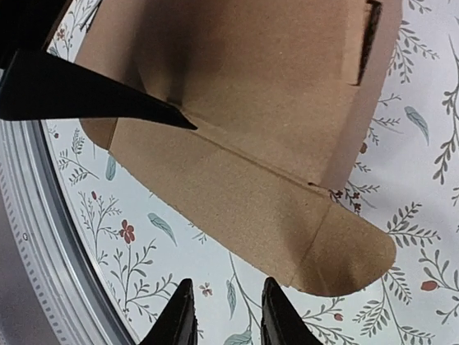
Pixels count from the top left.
tool tip to the cardboard seen at (269, 48) along axis:
30 mm
L/R of the cardboard seen at (269, 48) w.r.t. gripper:
Right
